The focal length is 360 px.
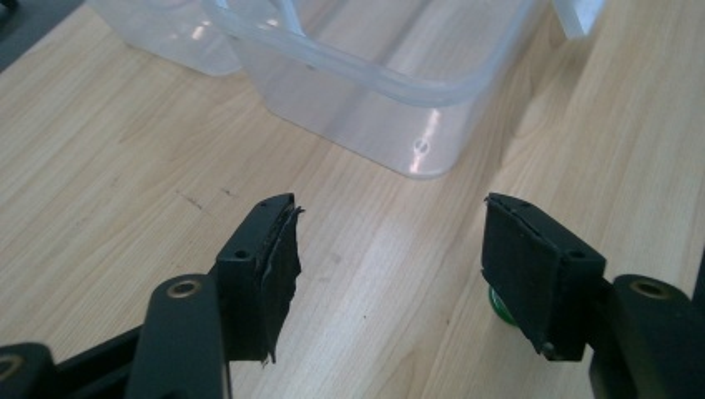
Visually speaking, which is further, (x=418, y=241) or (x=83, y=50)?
(x=83, y=50)

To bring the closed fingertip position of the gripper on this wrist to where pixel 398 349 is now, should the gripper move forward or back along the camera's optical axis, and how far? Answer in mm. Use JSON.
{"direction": "forward", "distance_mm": 102}

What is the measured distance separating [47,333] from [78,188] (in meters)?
0.112

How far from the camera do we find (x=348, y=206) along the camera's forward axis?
25.8 cm

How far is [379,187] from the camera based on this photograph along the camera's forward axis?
26.2 centimetres

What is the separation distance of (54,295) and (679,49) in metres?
0.505

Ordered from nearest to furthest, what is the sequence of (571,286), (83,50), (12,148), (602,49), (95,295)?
(571,286) → (95,295) → (602,49) → (12,148) → (83,50)

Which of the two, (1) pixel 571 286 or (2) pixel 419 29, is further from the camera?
(2) pixel 419 29

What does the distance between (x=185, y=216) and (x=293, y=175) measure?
0.284 feet

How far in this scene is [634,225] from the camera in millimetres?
229

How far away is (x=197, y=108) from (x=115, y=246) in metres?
0.130

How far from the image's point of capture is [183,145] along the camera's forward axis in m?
0.298

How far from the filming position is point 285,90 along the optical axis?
25.1 cm

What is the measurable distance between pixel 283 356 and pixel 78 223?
0.196 metres

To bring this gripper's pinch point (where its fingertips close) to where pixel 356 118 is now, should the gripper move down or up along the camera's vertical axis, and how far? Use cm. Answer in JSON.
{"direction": "up", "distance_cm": 5.9}

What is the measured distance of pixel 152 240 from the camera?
26.5cm

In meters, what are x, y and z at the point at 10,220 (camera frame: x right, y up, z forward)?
(-0.273, -0.016, 0.286)

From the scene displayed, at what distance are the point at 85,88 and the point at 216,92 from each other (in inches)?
5.33

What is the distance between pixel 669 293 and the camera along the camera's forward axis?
0.063 m

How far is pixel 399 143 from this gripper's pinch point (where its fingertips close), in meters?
0.125

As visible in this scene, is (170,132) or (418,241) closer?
(418,241)

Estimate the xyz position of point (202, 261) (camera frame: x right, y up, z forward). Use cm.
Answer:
(-10.6, -4.4, 25.3)

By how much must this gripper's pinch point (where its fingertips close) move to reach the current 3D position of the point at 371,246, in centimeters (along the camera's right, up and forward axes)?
(0.3, -2.4, 13.0)

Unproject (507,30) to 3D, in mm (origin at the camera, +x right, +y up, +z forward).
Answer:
(81, 88, 186)

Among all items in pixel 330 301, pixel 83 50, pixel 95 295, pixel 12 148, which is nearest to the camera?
pixel 330 301

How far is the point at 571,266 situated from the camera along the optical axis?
0.228 ft

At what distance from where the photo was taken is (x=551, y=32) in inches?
11.86
